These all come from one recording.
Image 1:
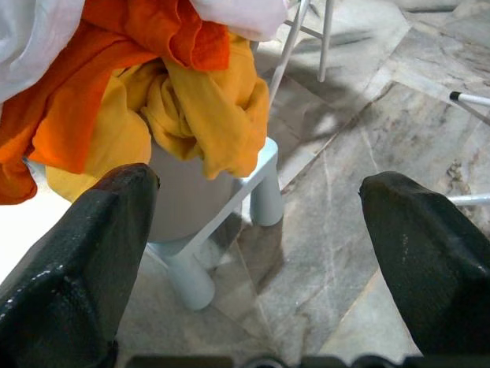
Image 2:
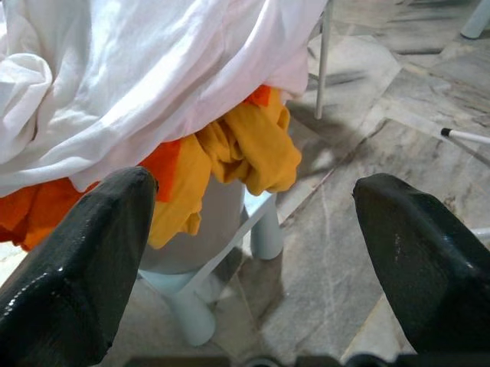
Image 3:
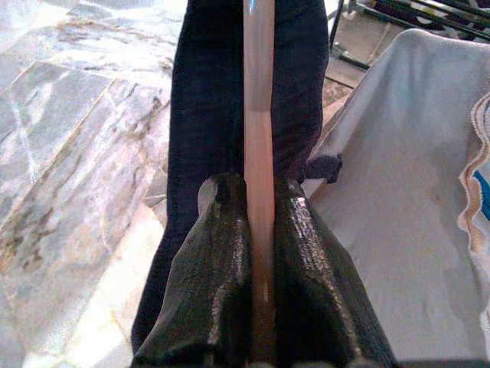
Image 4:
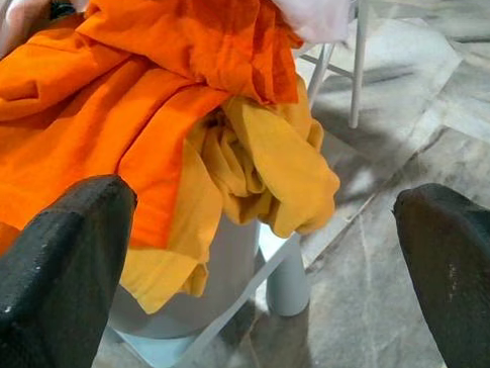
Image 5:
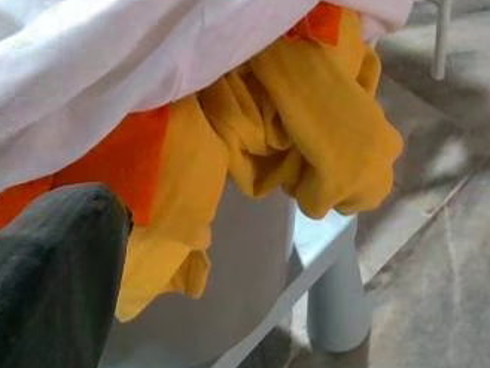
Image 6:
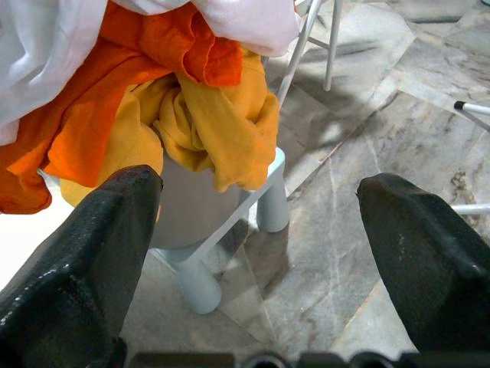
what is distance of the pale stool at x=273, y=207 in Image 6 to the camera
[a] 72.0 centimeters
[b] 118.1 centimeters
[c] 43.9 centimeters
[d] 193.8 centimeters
a
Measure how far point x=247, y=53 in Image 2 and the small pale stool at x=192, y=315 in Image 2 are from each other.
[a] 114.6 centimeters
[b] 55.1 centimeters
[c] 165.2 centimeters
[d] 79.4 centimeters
b
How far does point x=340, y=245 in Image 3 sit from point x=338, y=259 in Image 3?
0.6 centimeters
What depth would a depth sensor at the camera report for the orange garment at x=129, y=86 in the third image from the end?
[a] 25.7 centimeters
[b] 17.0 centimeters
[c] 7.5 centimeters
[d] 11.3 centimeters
a
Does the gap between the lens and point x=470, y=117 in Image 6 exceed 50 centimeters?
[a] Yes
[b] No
a
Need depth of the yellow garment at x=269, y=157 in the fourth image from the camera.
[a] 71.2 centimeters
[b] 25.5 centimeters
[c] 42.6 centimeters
b
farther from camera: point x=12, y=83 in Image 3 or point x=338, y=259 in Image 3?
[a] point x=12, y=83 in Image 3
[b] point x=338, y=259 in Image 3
a
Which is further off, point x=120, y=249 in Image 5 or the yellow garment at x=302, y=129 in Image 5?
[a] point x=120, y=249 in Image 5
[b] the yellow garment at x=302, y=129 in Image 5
b
